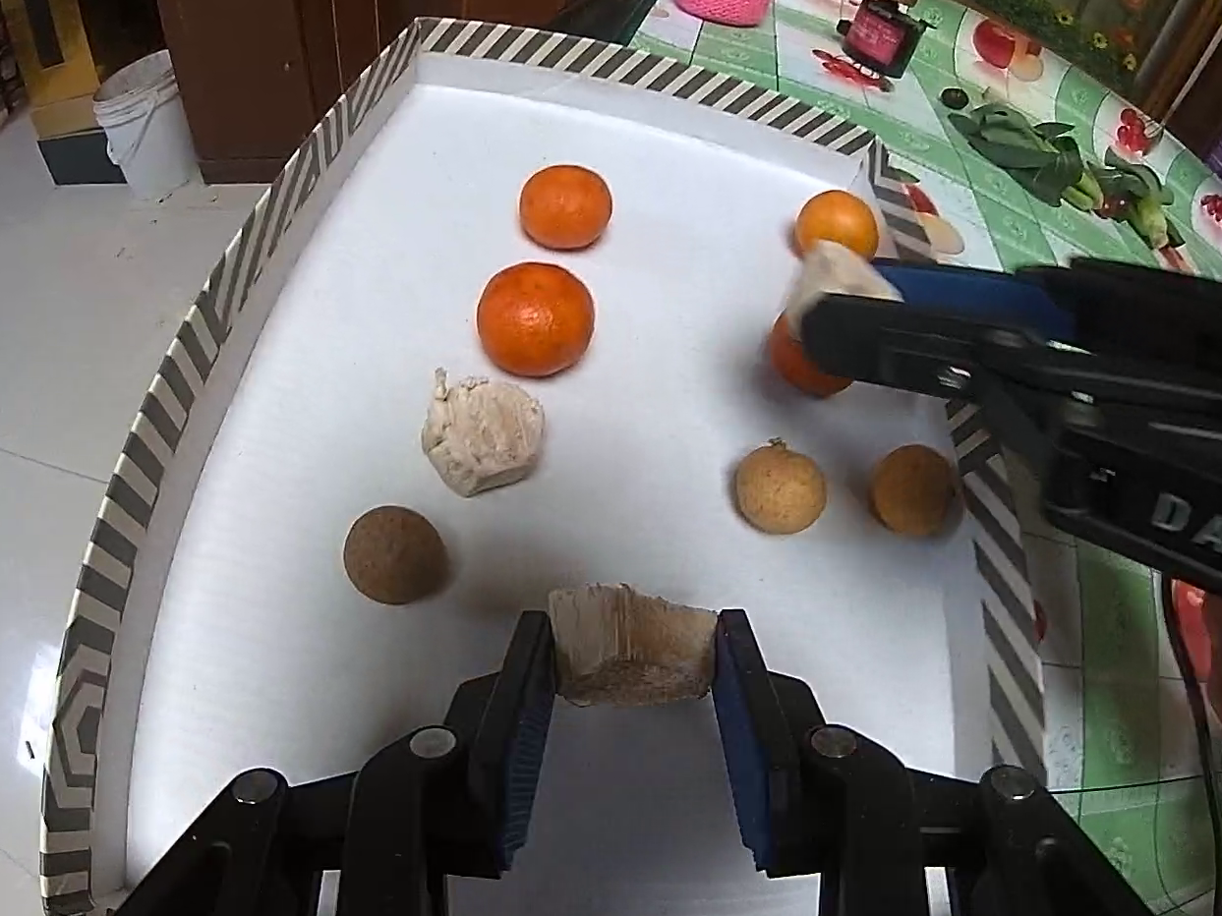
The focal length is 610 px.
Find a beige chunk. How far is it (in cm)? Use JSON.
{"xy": [633, 645], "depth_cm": 10.1}
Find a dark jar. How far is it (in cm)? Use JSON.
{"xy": [881, 35], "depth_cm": 36.0}
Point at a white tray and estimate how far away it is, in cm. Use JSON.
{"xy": [661, 121], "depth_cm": 24.4}
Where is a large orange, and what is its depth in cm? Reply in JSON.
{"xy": [535, 317], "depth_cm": 15.1}
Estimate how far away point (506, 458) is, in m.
0.142
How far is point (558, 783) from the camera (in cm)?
12.4
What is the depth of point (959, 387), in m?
0.101
